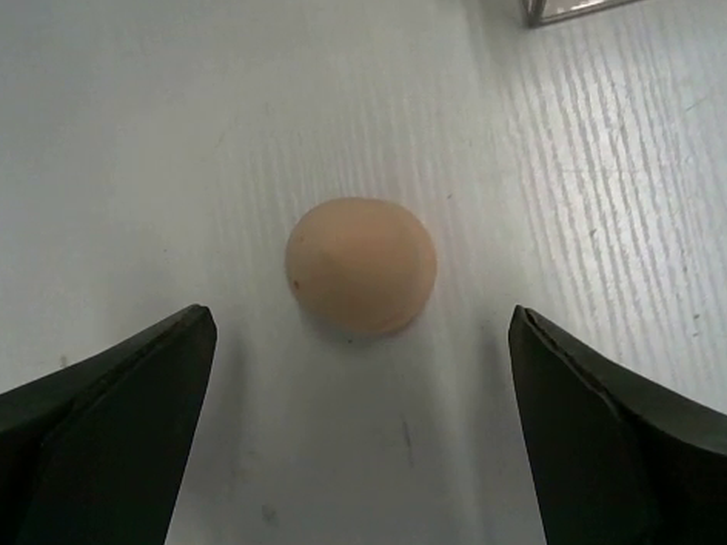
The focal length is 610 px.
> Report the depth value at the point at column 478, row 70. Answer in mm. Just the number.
181
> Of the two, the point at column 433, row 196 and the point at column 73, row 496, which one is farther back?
point at column 433, row 196
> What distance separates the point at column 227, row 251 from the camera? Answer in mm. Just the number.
199
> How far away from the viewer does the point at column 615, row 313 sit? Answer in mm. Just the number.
175
